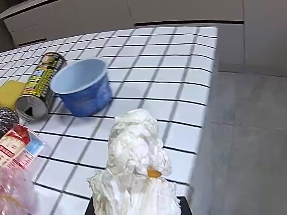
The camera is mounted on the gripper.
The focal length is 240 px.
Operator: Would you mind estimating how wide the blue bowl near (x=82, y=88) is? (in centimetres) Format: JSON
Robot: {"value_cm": 7.3}
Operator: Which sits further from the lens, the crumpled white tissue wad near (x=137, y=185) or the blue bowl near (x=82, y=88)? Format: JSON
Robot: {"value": "blue bowl"}
